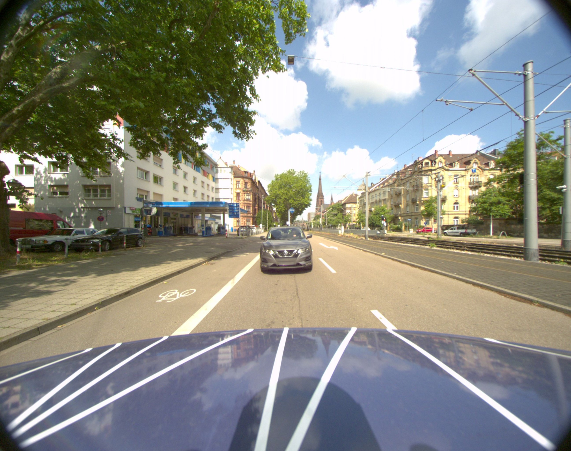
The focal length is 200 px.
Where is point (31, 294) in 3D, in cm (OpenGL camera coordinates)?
(-621, -161, -488)

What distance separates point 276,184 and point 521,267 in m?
59.0

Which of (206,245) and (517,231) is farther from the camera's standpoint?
(517,231)

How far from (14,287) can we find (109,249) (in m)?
7.53

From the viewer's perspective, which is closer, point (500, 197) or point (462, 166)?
point (500, 197)

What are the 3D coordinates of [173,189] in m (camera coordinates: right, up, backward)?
(-19.44, 6.50, -34.47)

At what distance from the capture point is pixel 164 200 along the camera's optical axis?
31998 millimetres

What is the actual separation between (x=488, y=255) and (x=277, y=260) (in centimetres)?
1156

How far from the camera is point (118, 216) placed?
2409cm

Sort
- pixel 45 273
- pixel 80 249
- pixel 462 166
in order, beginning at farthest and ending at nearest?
1. pixel 462 166
2. pixel 80 249
3. pixel 45 273

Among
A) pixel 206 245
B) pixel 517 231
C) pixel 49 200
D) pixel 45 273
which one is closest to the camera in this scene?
pixel 45 273

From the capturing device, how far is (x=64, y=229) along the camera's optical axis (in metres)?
14.2

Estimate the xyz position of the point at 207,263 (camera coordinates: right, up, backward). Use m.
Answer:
(-3.82, -1.72, -9.68)

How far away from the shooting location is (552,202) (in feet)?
72.7

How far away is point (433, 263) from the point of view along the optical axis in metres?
7.84

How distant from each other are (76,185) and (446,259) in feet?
119

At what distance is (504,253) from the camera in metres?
11.1

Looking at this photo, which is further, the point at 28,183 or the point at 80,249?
the point at 28,183

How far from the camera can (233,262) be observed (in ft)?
32.5

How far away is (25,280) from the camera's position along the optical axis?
5.91m

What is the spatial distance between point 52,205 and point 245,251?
27217 mm

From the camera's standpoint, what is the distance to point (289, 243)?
294 inches

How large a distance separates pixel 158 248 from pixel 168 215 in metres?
21.5
